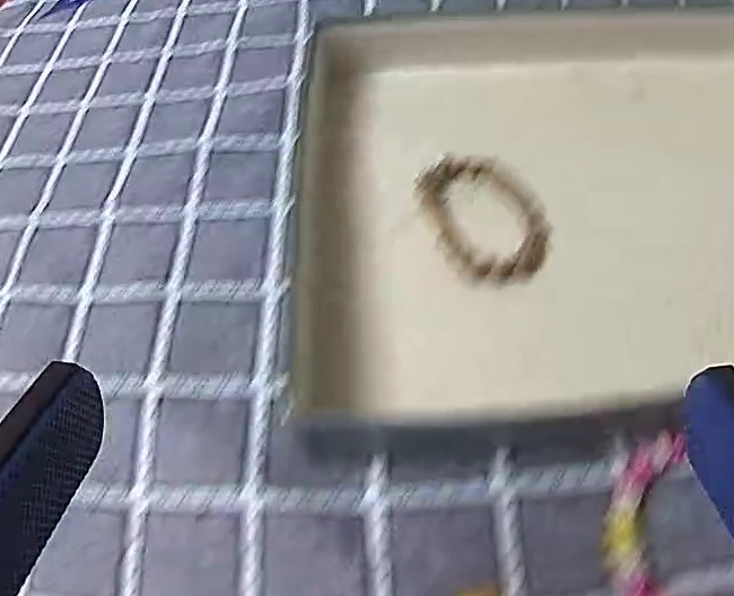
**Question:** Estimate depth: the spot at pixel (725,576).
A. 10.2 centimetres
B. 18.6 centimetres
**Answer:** B

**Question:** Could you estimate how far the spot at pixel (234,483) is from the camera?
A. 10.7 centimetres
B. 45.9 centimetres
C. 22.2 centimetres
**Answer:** C

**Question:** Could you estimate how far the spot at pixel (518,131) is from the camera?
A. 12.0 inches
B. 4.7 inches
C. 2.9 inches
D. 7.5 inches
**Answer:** A

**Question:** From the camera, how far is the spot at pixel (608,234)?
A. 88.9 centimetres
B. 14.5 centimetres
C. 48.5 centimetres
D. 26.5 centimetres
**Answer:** D

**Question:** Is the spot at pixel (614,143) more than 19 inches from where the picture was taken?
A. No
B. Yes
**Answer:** A

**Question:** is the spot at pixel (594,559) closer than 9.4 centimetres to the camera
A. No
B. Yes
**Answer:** A

